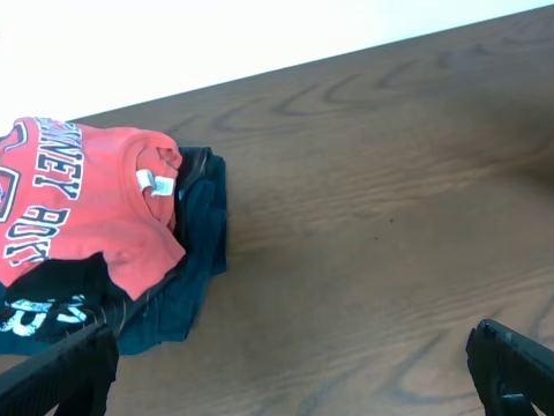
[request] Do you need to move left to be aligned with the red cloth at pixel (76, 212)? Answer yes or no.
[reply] Yes
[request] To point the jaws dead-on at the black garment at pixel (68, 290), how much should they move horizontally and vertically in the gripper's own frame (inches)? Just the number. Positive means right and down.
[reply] (-9.9, 7.6)
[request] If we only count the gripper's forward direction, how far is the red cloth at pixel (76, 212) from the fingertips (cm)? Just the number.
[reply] 28.4
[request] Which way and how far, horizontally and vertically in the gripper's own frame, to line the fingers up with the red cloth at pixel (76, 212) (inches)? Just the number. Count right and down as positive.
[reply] (-9.1, 4.2)
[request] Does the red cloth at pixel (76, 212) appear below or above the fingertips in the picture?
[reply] Above
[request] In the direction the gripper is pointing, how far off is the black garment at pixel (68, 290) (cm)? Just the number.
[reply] 26.0
